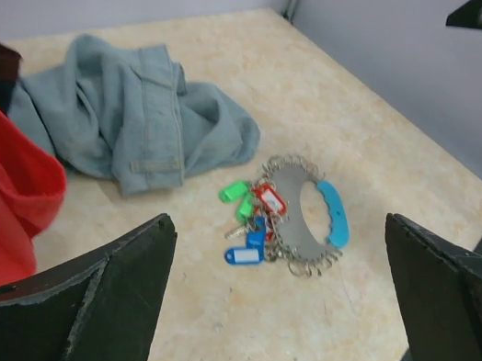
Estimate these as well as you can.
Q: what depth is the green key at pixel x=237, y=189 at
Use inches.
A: 20 inches
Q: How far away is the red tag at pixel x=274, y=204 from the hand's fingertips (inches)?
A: 13 inches
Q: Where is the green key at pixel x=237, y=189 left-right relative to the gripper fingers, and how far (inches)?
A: left by 2 inches
